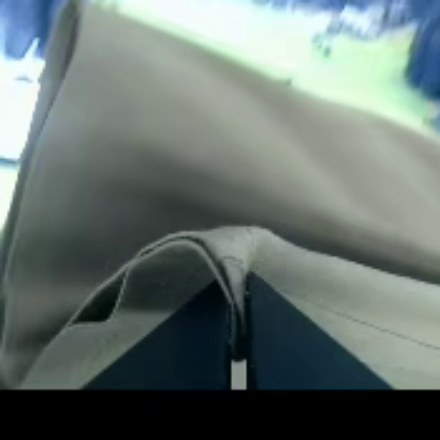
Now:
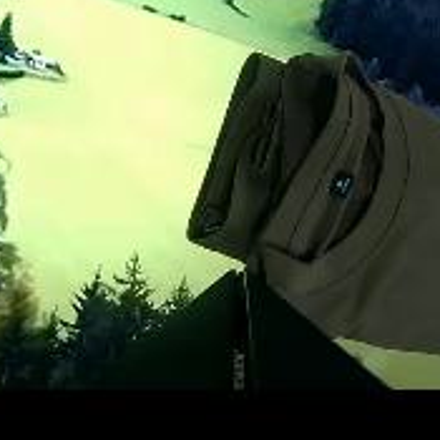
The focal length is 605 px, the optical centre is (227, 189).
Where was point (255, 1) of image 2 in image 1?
[340, 50]
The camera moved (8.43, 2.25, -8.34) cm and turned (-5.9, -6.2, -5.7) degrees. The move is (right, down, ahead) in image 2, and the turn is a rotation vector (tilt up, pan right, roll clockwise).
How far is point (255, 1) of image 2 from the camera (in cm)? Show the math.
Same point in image 1: (340, 50)
Lens distortion: small
With the camera's turn undone = (340, 50) rotated by (5.9, 6.2, 5.7) degrees = (431, -6)
Parallax in x = 431 − 255 = 176 px
Pixels from centre = 431 − 227 = 204 px
Depth = (focal length × move right − pixels from centre × move ahead) / parallax = (605 × 8.43 − 204 × (-8.34)) / 176 = (5100.15 − (-1701.36)) / 176 = 6801.51 / 176 = 38.6 cm
